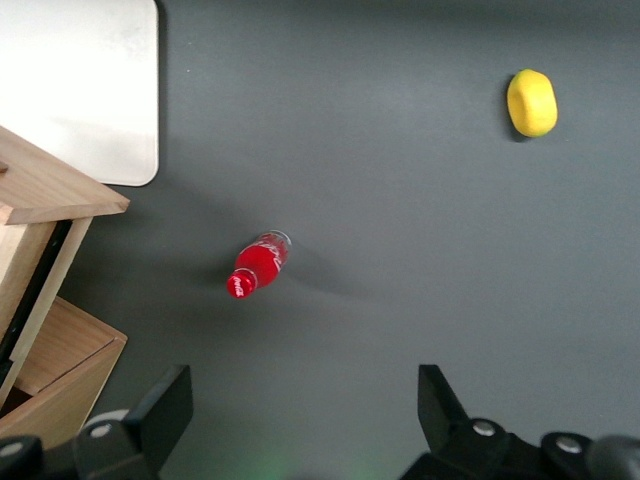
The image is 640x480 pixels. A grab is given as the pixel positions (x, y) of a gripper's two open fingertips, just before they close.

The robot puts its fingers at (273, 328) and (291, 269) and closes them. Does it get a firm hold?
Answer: No

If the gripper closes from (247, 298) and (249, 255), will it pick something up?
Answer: Yes

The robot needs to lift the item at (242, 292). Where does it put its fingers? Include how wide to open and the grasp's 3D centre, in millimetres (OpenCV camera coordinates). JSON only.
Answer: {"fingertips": [[229, 262], [264, 292]], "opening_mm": 50, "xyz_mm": [-85, 41, 423]}

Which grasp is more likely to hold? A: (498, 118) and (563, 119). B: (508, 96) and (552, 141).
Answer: A

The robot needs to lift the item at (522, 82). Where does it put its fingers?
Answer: [[520, 140], [543, 71]]

